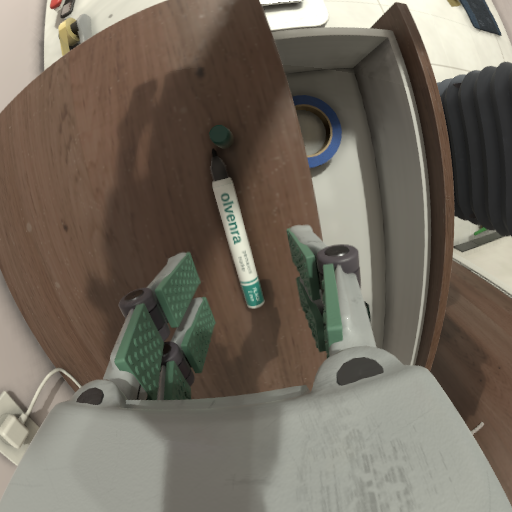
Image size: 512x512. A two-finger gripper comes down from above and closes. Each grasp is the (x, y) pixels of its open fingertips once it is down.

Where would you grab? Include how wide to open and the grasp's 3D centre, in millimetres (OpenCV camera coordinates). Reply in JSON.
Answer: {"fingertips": [[220, 116], [226, 161]], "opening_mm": 38, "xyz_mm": [-26, -92, 176]}

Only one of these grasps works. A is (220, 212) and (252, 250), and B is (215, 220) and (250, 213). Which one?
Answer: B

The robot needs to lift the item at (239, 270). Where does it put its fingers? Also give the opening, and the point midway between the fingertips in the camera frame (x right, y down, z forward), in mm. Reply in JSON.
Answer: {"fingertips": [[215, 236], [258, 225]], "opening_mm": 39, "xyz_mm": [-17, -21, 208]}

